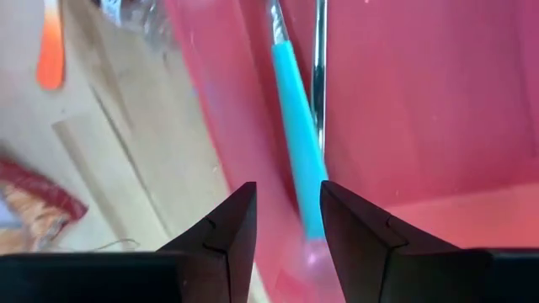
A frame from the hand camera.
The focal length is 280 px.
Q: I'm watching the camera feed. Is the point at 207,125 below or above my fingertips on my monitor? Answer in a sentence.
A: The point at 207,125 appears above the fingertips in the photo.
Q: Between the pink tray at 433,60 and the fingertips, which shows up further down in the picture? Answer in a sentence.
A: In the picture, the fingertips appear further down.
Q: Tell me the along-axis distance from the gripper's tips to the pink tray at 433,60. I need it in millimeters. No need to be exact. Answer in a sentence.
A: Counting only the direction the gripper points, the pink tray at 433,60 is ahead of the jaw tips by 51 millimeters.
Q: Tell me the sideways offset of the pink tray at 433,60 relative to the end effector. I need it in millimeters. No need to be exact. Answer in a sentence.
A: The horizontal offset in the image from the tool tip to the pink tray at 433,60 is 74 millimeters to the right.
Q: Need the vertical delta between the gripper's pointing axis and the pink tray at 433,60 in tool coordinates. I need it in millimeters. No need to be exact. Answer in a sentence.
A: In tool coordinates, the vertical delta from the gripper's pointing axis to the pink tray at 433,60 is 50 millimeters up.
